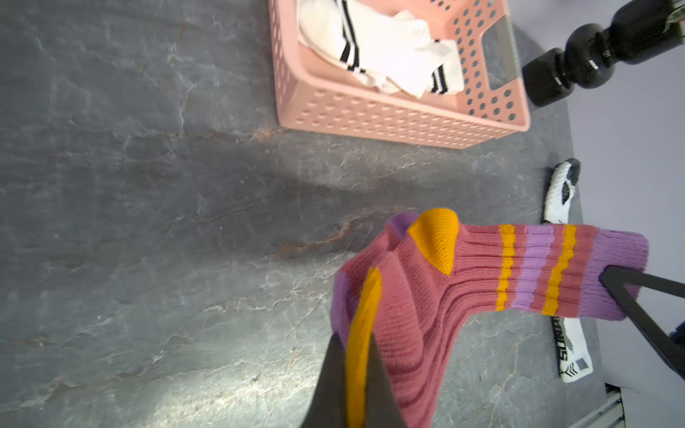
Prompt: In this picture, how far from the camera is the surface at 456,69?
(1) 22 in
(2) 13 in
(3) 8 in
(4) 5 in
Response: 2

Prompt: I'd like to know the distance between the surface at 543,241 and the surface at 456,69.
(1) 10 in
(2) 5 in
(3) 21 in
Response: 1

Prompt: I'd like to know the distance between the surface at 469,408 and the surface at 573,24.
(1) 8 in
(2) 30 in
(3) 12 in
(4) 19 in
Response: 2

